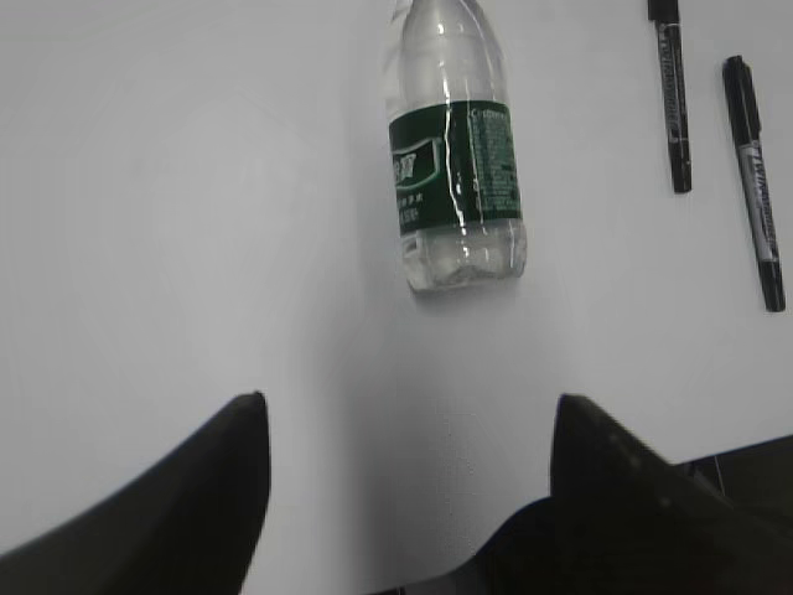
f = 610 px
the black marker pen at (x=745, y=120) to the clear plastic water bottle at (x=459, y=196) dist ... 0.182 metres
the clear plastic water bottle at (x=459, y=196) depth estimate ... 0.266 metres
